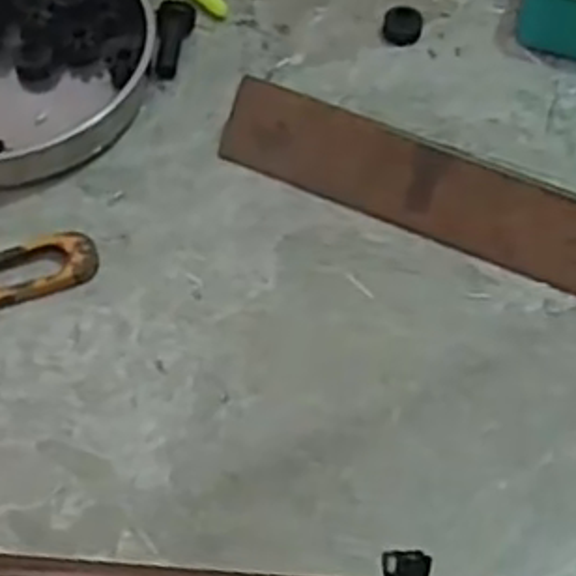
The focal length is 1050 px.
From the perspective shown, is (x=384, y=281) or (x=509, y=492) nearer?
(x=509, y=492)

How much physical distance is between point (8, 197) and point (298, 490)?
18.1cm

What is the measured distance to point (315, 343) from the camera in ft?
1.331

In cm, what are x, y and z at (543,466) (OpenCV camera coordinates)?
(9.0, 6.3, 37.4)

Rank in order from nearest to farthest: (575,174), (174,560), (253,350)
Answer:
1. (174,560)
2. (253,350)
3. (575,174)

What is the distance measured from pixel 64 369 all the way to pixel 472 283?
161 millimetres

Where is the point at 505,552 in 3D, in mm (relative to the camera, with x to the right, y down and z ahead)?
(73, 89, 358)

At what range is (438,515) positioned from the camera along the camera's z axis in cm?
36.6

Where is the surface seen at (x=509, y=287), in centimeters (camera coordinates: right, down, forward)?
(8.9, 0.0, 42.1)

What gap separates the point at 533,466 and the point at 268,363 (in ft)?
0.341

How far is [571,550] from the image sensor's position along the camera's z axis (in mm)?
356

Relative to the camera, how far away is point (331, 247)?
1.411 ft

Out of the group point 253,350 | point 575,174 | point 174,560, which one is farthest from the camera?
point 575,174

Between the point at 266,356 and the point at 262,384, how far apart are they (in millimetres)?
12

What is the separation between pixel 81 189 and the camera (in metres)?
0.454

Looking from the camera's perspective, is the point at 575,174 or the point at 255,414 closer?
the point at 255,414

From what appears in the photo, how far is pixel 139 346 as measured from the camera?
40.5 cm

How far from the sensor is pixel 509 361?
399 mm

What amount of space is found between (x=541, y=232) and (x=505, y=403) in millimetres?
74

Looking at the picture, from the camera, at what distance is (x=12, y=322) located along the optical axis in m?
0.410

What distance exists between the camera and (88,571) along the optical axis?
1.207 feet

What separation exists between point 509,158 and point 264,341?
0.142 meters
